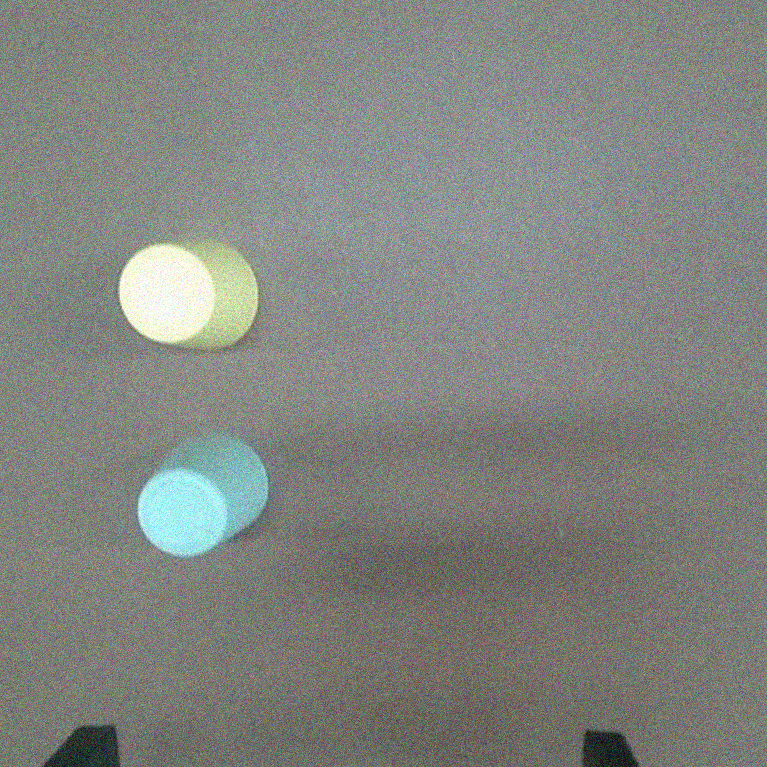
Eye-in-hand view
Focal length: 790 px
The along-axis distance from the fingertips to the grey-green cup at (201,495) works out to 32 cm.
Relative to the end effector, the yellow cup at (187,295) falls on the left.
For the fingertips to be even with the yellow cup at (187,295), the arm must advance 31 cm.
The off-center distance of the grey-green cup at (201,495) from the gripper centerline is 11 cm left.
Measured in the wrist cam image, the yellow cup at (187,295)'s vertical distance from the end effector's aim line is 12 cm up.
